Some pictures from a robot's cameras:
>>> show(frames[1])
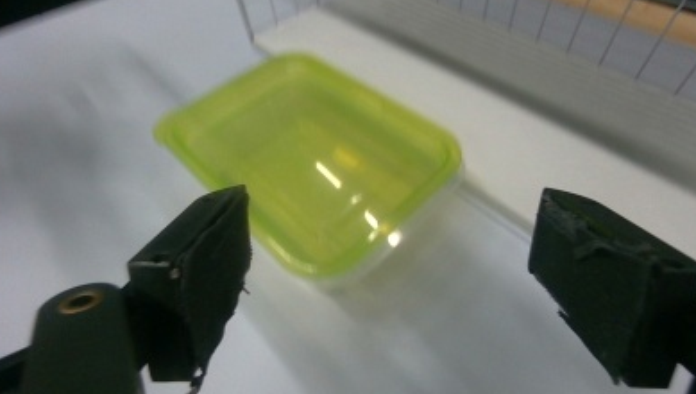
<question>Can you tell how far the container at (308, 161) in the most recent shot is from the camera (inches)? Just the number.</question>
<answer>10.4</answer>
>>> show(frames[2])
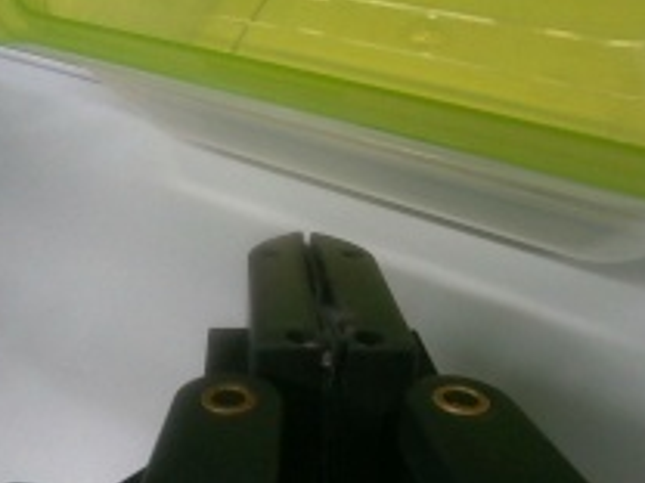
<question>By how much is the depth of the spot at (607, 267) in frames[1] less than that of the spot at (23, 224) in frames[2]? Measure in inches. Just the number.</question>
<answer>4.5</answer>
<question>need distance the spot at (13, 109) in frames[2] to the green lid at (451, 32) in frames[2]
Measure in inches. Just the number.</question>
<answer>5.3</answer>
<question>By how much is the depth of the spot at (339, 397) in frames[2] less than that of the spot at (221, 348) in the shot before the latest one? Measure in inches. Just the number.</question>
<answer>4.6</answer>
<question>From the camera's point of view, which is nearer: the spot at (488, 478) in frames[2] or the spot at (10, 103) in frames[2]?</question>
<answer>spot at (488, 478) in frames[2]</answer>
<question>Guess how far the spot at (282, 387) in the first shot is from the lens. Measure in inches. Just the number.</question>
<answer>7.2</answer>
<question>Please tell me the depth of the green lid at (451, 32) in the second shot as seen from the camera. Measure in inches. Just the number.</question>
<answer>6.6</answer>
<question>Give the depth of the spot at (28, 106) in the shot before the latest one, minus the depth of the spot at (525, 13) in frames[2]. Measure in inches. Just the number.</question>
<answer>6.6</answer>
